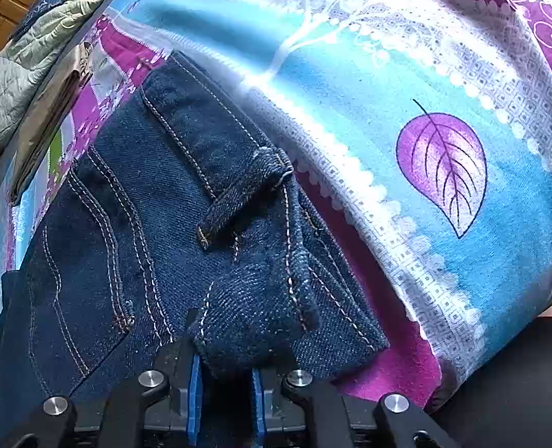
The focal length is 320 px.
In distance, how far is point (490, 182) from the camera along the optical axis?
10.8cm

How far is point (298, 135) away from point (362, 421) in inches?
4.96

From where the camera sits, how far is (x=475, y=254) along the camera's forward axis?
0.109 metres

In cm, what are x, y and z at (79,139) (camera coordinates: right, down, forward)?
(-24.9, -11.4, 34.5)

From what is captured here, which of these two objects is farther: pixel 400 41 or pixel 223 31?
pixel 223 31

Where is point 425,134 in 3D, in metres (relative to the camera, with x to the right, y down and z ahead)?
(0.066, -0.039, 0.124)

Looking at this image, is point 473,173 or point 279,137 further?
point 279,137

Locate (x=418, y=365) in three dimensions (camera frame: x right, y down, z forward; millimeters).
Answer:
(58, 54, 108)

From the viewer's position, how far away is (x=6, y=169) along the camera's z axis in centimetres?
73.5

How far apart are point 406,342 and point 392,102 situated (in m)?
0.104

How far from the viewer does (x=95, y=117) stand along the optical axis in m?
0.335

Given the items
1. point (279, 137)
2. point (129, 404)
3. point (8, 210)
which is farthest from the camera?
point (8, 210)

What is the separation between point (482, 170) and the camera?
110 mm

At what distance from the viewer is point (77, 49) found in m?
0.477

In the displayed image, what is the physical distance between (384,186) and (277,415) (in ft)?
0.319

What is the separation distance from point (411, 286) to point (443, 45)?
0.384 ft

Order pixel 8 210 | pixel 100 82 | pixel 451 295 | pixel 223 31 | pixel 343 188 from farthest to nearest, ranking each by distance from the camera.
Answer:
pixel 8 210 → pixel 100 82 → pixel 223 31 → pixel 343 188 → pixel 451 295

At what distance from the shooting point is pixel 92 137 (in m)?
0.307

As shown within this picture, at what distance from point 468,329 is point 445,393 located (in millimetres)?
34

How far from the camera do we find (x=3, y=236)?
0.489 m

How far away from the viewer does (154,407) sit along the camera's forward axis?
0.065 meters

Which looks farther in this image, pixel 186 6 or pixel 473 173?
pixel 186 6

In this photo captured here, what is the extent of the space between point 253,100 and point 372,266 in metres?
0.117
